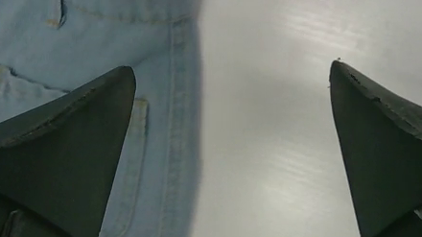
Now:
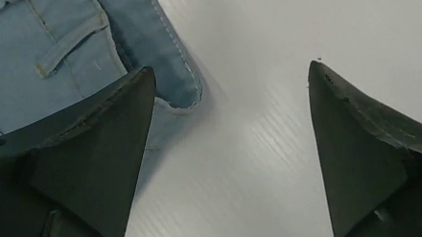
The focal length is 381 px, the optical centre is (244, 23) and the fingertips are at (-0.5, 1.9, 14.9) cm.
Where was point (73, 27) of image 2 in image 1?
out of view
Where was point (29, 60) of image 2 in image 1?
[39, 22]
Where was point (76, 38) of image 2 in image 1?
out of view
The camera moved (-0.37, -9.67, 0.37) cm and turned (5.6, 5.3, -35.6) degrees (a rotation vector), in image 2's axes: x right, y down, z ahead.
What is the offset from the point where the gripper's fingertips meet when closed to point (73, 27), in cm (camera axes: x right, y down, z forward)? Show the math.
In image 1: out of view, so can't triangulate
Depth ≈ 26.5 cm
Right of the camera = (x - centre x) × depth / focal length = (73 - 244) × 26.5 / 381 = -11.9 cm
Down from the camera = (y - centre y) × depth / focal length = (27 - 23) × 26.5 / 381 = 0.3 cm
From the fingertips = (right, down, depth) - fingertips = (-11.9, 0.3, 26.5) - (-0.5, 1.9, 14.9) = (-11.4, -1.6, 11.6) cm
Between the fingers? no
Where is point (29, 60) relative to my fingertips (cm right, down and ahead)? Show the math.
In image 1: (39, 22)
Lens distortion: small
Without the rotation = (39, 22) rotated by (-5.6, -5.3, 35.6) degrees = (26, -77)
Disparity in y = -77 - 60 = -137 px
Pixels from centre = -77 - 23 = -100 px
Depth = (focal length × move down - pixels from centre × move ahead) / disparity = (381 × (-9.67) - (-100) × 0.37) / (-137) = (-3684.27 - (-37)) / (-137) = -3647.27 / (-137) = 26.6 cm
Right of the camera ≈ -15.2 cm
Down from the camera ≈ 2.6 cm
From the fingertips = (right, down, depth) - fingertips = (-15.2, 2.6, 26.6) - (-0.5, 1.9, 14.9) = (-14.7, 0.7, 11.7) cm
Between the fingers? no
